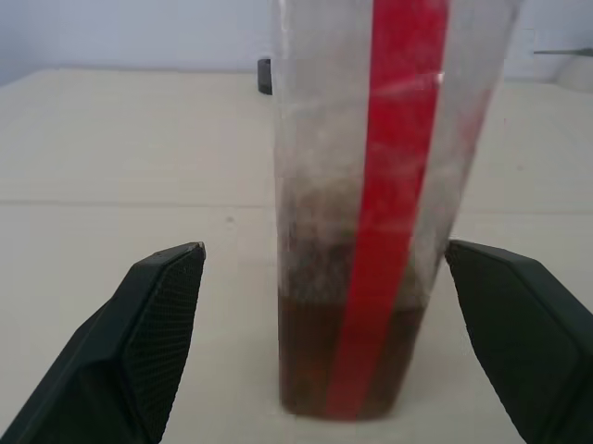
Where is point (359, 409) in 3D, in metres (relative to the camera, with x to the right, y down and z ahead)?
(0.021, 0.064, 0.124)

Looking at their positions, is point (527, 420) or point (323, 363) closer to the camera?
point (527, 420)

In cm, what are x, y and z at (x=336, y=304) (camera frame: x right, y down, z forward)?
(1.1, 2.2, 10.0)

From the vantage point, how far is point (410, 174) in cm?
8.1

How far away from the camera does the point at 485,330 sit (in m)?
0.08

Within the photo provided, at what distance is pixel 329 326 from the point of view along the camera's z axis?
10.4 centimetres

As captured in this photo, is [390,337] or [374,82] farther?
[390,337]

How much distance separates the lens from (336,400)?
0.403ft

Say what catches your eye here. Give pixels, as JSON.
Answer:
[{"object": "reddish-brown drink", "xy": [306, 361]}]

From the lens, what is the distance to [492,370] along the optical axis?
0.256 ft

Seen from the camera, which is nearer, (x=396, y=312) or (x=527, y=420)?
(x=527, y=420)

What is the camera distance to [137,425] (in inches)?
2.45

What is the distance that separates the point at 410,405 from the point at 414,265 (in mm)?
59

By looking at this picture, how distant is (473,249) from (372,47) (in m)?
0.05

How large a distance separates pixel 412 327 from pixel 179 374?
0.07 m

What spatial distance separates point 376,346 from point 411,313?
0.01 metres

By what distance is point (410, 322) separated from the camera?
0.346ft

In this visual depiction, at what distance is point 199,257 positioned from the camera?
0.10m
